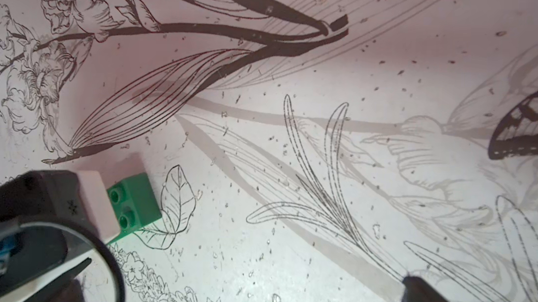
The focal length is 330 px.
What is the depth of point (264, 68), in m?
0.18
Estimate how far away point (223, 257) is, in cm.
20.3
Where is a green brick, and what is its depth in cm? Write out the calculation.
Position in the image: (135, 200)
Edge pixels: (118, 182), (137, 230)
Span in pixels = √((137 − 118)² + (230 − 182)²) = 52 px
Physical span ≈ 3.2 cm
Distance = focal length × physical span / span in pixels = 330 × 3.2 / 52 = 20.3 cm
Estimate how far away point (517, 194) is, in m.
0.13
